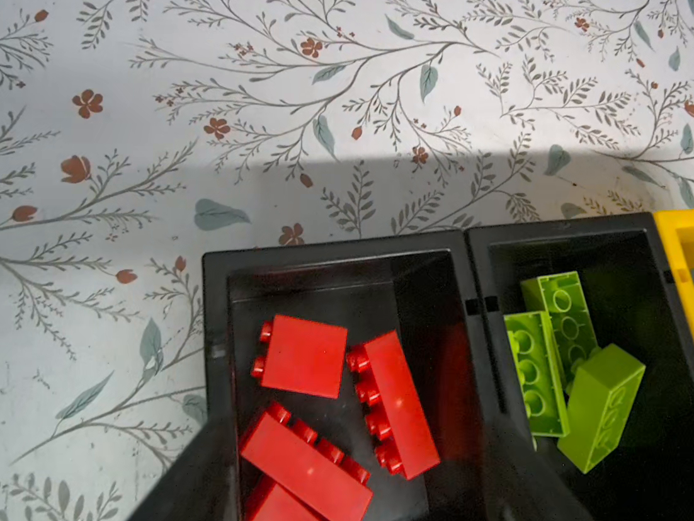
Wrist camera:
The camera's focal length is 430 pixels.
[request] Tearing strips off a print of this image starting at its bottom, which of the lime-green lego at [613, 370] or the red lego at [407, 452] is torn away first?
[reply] the red lego
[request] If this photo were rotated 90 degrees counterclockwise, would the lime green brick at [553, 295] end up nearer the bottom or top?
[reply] top
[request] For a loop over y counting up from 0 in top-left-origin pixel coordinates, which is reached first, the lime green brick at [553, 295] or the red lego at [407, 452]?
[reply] the lime green brick
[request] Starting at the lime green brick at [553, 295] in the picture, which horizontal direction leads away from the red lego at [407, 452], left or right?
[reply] right
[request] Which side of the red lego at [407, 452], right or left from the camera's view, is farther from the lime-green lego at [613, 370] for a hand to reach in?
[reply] left
